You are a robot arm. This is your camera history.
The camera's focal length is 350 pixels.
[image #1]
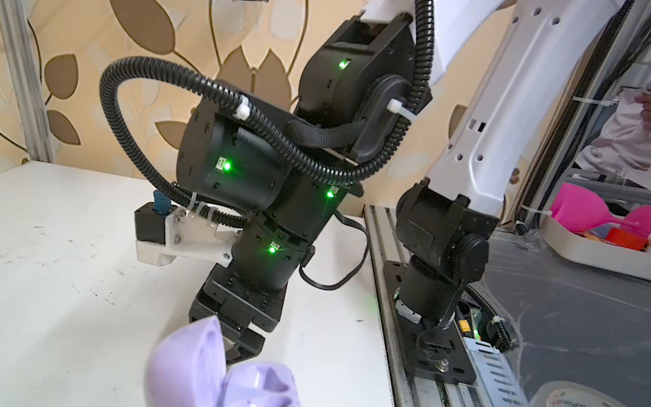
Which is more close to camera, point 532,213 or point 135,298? point 135,298
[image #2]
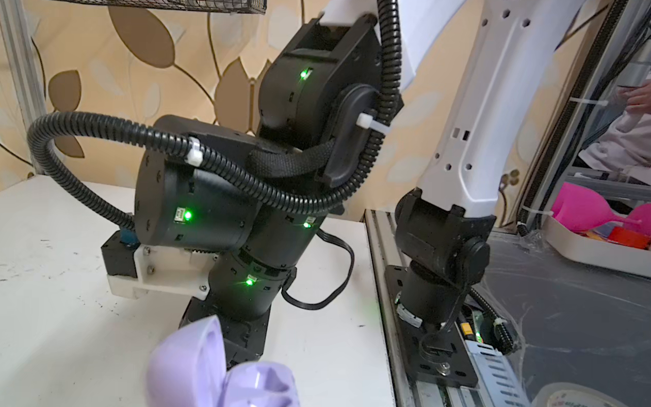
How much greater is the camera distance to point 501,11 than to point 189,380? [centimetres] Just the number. 24.8
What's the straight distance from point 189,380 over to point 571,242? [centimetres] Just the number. 71.5
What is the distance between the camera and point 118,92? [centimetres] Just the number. 67.2
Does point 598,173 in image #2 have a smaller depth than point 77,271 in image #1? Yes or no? no
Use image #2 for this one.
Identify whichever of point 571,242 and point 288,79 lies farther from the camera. point 571,242
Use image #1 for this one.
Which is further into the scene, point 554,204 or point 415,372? point 554,204
